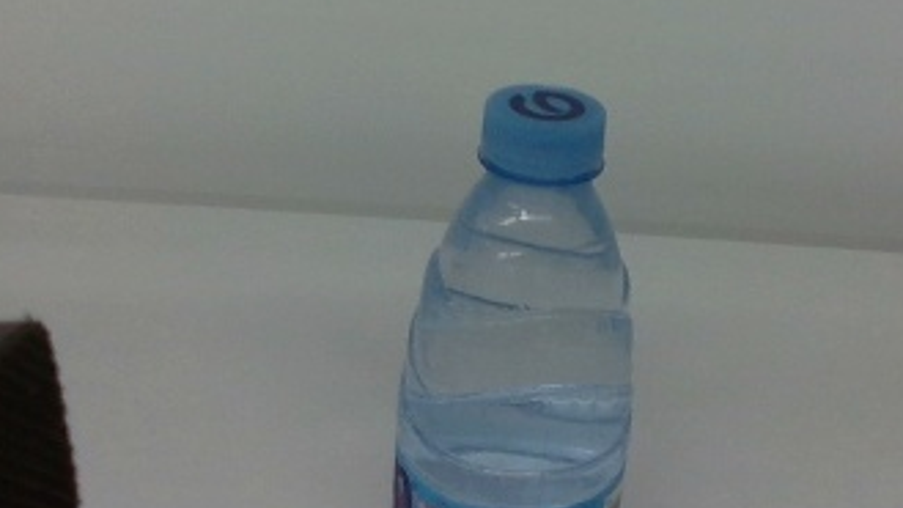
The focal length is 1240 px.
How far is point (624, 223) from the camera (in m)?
0.68
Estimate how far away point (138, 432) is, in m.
0.45
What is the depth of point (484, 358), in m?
0.35
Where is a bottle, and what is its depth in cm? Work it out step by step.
Position in the image: (517, 358)
Edge pixels: (409, 329), (631, 343)
Span in pixels = sqrt((631 - 409)^2 + (343 - 329)^2) = 222 px
Actual span: about 6.4 cm
Depth = focal length * actual span / span in pixels = 1240 * 6.4 / 222 = 35.7 cm
